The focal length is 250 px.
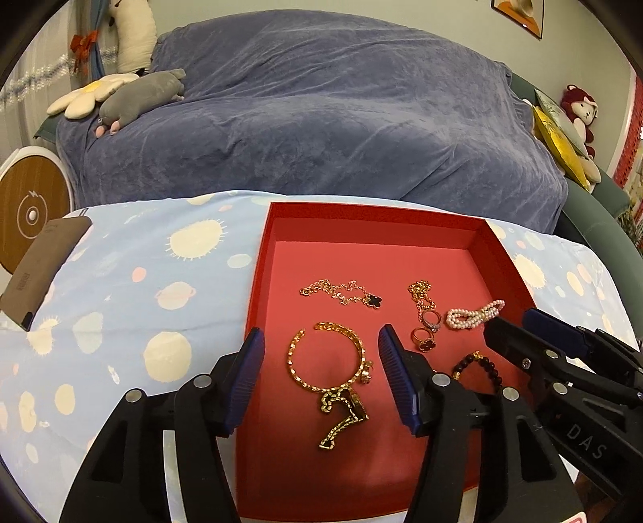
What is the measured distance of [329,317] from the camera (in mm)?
205

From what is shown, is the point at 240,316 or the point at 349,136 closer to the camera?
the point at 240,316

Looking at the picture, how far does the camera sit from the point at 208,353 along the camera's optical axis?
0.17 meters

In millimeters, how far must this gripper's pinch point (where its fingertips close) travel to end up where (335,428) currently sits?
69

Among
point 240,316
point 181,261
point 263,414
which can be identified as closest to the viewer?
point 263,414

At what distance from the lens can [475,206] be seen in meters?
0.73

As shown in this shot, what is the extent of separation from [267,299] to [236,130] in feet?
2.06

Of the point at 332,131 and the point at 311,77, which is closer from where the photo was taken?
the point at 332,131

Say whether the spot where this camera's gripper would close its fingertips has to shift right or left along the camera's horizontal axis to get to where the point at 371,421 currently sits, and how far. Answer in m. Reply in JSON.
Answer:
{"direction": "right", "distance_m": 0.034}

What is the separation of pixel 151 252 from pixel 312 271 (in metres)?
0.19

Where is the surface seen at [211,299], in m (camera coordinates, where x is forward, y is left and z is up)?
(0.205, 0.098, -0.026)

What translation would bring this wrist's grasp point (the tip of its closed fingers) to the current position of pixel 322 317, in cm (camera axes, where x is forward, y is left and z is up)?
(7.4, 0.0, -0.4)

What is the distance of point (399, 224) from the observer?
24.8 cm

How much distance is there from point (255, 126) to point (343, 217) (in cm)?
56.2

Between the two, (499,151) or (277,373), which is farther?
(499,151)

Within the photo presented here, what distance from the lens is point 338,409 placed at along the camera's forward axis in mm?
154

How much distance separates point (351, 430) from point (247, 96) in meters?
1.08

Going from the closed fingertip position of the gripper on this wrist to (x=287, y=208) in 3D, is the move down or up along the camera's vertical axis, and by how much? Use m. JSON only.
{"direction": "up", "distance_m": 0.093}

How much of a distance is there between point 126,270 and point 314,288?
0.692ft

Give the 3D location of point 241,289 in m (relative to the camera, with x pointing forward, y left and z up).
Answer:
(0.216, 0.073, -0.017)

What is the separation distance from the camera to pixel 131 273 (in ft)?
0.70

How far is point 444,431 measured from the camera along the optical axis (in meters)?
0.05

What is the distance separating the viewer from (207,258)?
0.776 ft

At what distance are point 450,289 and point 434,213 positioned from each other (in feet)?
0.26

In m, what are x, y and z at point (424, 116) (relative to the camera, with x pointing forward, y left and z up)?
(0.746, -0.378, 0.575)

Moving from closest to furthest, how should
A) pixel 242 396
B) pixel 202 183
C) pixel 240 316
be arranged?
1. pixel 242 396
2. pixel 240 316
3. pixel 202 183

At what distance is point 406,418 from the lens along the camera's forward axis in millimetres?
71
